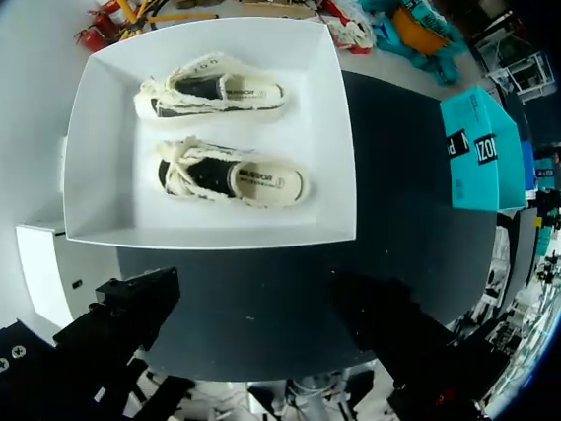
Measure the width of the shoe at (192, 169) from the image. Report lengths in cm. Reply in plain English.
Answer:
It measures about 6.5 centimetres.
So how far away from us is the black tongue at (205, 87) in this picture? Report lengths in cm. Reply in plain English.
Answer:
Looks like 27.8 centimetres.
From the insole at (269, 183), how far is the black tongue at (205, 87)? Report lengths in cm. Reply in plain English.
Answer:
It's about 17.8 centimetres.
